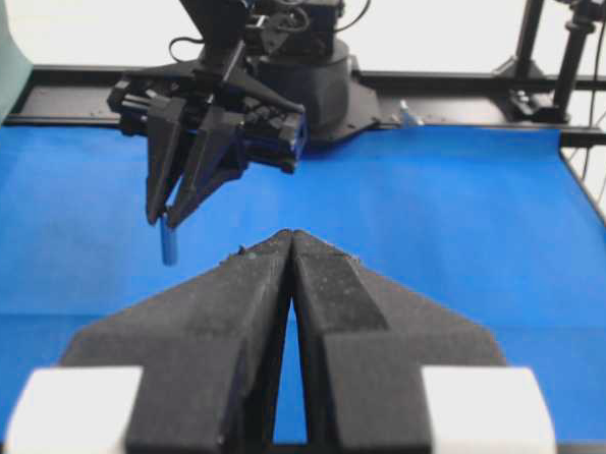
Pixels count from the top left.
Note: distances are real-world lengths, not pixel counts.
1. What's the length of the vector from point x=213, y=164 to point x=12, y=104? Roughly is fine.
500 millimetres
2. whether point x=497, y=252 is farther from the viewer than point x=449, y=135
no
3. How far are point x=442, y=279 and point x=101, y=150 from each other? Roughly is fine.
409 millimetres
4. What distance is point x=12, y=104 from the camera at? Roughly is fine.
793 millimetres
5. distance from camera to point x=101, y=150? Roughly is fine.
734 millimetres
